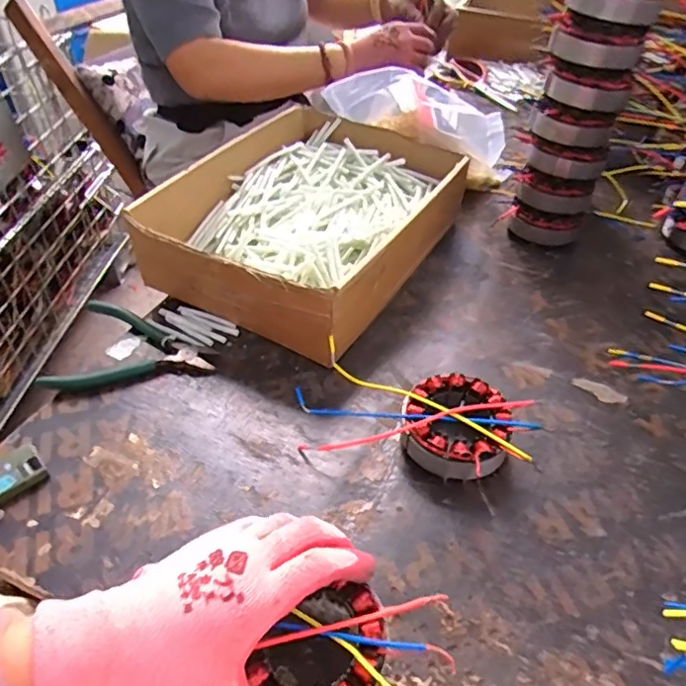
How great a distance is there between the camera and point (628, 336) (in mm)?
580

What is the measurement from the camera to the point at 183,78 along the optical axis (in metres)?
0.823

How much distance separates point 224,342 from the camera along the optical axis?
0.556 m

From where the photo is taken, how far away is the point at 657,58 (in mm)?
657

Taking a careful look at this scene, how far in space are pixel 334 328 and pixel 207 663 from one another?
28.2 centimetres

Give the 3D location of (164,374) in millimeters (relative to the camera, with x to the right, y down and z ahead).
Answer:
(-161, 28, 519)

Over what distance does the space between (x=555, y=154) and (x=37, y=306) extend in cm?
97.7

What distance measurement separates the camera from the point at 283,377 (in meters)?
0.520

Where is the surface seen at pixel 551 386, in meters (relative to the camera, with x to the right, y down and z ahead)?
(0.190, 0.040, 0.528)

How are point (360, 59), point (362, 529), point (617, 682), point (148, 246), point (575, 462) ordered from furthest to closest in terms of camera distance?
point (360, 59)
point (148, 246)
point (575, 462)
point (362, 529)
point (617, 682)

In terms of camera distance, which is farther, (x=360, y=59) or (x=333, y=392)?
(x=360, y=59)

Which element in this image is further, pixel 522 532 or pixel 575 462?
pixel 575 462

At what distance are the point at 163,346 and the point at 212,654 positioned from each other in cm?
31.1

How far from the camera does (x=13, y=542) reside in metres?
0.406

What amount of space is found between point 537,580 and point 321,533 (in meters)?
0.167

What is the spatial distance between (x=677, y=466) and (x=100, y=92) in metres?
1.059

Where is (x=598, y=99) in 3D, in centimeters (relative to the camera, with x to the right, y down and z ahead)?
(25.8, -24.6, 58.3)

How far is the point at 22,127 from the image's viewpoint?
1.120m

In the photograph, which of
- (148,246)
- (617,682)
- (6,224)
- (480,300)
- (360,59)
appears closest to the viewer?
(617,682)

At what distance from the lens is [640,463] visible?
469 millimetres

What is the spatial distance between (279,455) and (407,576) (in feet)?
0.450

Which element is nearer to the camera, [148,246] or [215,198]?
[148,246]

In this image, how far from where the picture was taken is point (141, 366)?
0.519 metres
